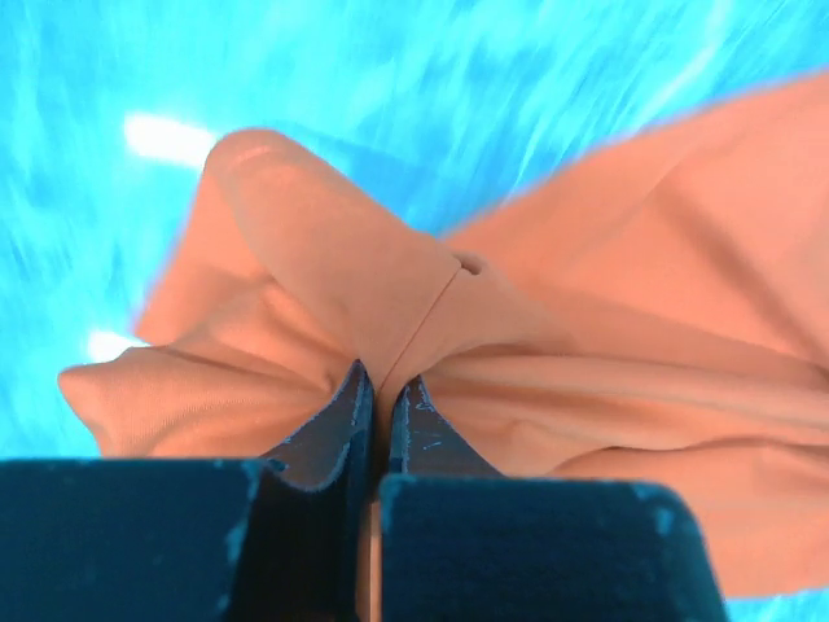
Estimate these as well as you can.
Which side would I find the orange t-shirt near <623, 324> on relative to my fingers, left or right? right
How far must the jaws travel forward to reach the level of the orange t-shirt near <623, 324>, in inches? 2.8in
